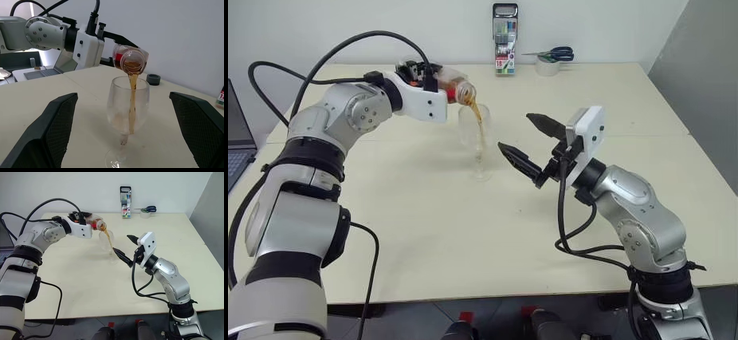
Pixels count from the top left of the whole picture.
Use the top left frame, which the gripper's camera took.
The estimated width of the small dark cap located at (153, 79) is 64 millimetres.
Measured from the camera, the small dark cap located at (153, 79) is 655 millimetres away.
